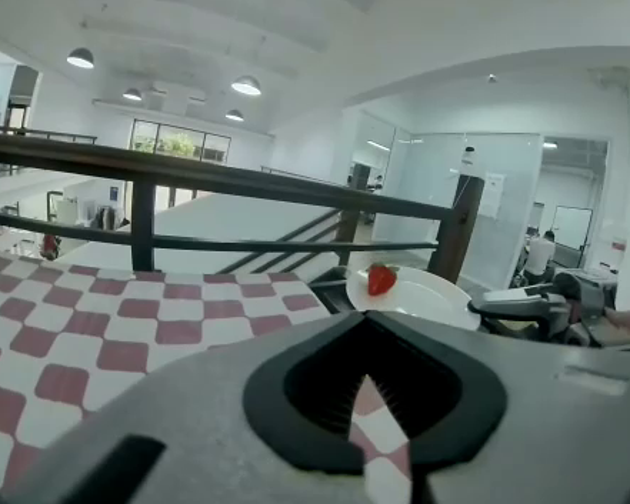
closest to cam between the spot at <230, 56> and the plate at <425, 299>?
the plate at <425, 299>
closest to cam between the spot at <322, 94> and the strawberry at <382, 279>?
the strawberry at <382, 279>
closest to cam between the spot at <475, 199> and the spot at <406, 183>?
the spot at <475, 199>
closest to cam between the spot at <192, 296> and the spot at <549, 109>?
the spot at <192, 296>
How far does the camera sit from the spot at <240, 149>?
roughly 5.60 meters
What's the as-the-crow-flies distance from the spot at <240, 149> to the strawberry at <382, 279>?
roughly 6.46 meters
